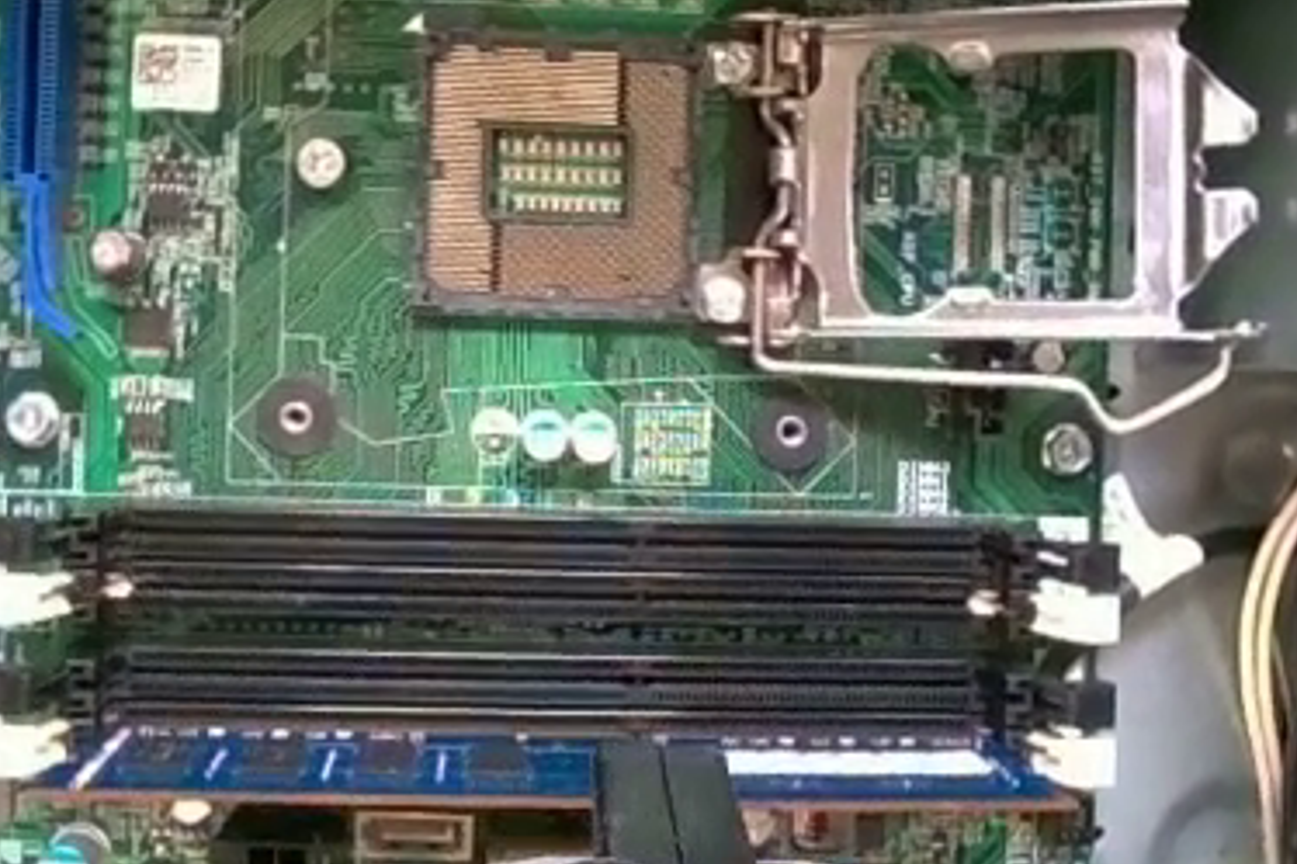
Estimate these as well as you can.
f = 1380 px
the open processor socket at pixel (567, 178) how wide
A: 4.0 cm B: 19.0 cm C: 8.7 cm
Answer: A: 4.0 cm
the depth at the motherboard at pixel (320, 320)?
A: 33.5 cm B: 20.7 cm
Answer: B: 20.7 cm
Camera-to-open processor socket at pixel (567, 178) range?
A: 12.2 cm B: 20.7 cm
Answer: B: 20.7 cm
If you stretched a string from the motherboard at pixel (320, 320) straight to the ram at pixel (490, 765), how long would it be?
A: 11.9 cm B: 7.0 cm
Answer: B: 7.0 cm
